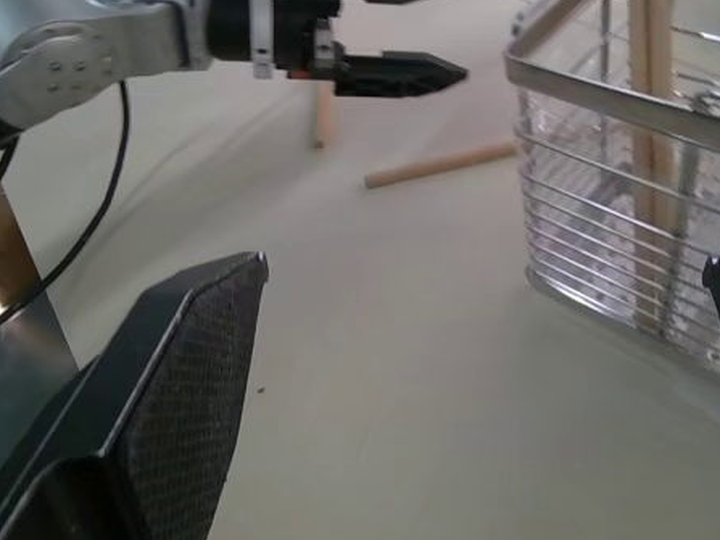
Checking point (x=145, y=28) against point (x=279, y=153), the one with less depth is point (x=145, y=28).
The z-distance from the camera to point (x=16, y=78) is 0.296 metres.
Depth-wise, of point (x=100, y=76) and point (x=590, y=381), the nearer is point (x=590, y=381).
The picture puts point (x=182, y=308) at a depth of 0.075 metres.
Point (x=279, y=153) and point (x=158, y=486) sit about 0.370 metres from each other.
